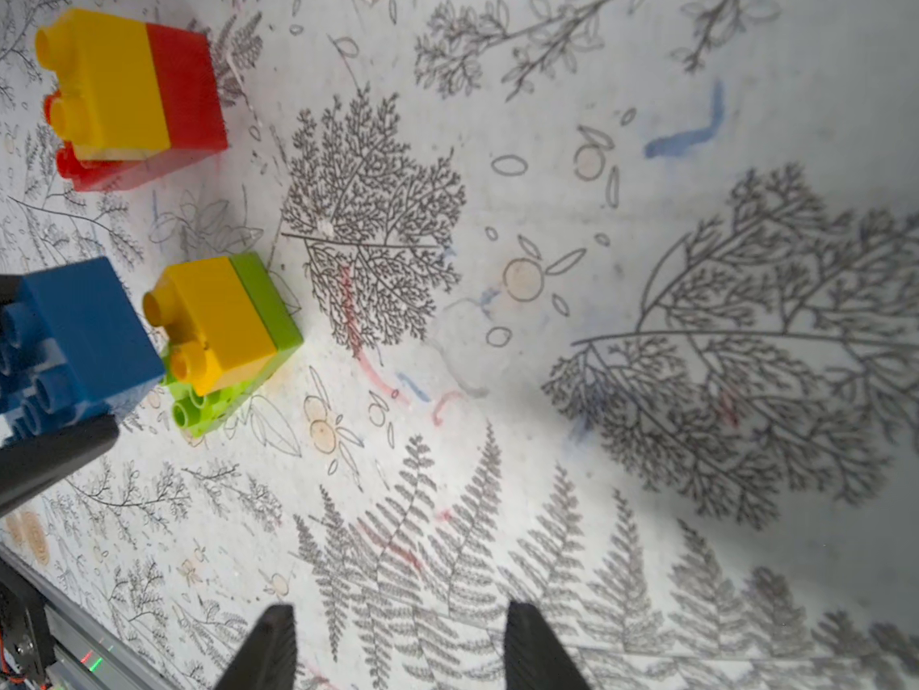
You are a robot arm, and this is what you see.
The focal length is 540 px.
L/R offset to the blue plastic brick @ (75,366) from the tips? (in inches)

2.8 inches left

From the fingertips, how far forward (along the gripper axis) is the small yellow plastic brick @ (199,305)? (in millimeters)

about 70 millimeters

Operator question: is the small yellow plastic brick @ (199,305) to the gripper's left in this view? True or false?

true

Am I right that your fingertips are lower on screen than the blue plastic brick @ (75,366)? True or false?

true

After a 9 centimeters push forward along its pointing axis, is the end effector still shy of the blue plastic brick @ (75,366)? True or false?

false

